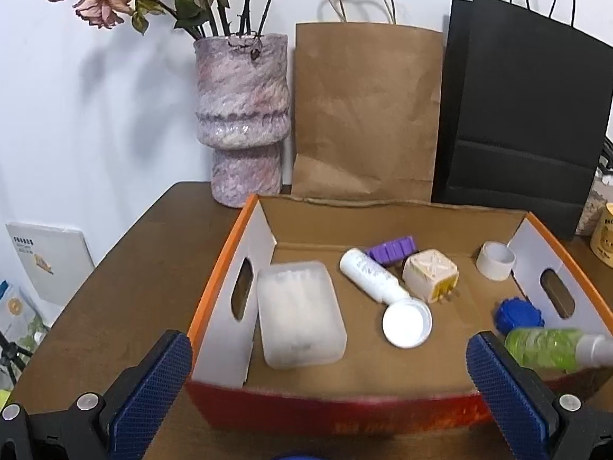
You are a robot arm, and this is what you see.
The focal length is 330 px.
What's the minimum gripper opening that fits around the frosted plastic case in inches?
approximately 2.5 inches
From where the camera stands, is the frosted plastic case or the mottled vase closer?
the frosted plastic case
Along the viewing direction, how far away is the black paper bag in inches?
approximately 12.9 inches
